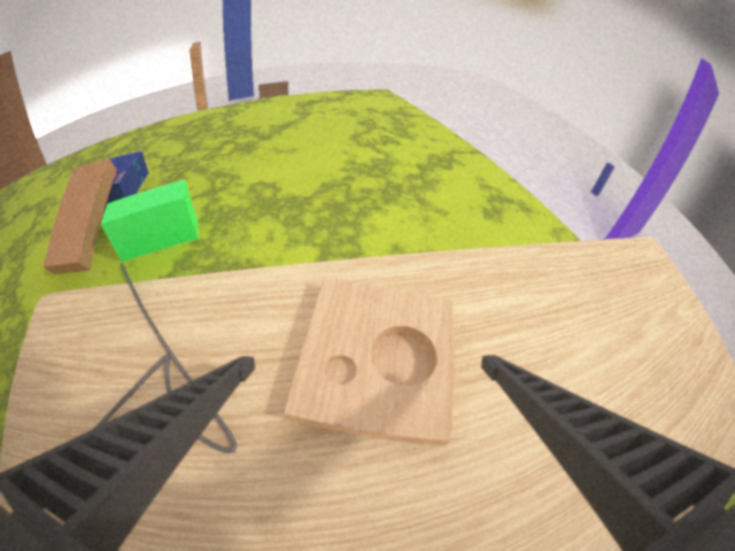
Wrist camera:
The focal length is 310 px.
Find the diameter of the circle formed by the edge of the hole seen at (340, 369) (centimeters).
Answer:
1.6 cm
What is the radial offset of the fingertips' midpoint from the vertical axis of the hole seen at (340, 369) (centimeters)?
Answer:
1.3 cm
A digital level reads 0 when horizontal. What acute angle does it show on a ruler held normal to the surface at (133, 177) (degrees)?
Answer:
0 degrees
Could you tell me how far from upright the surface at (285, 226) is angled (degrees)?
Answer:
90 degrees
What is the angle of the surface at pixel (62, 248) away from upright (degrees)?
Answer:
70 degrees
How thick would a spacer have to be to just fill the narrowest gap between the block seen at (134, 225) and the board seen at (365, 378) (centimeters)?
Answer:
11.2 cm
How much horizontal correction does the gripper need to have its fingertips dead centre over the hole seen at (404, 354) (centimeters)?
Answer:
2.7 cm
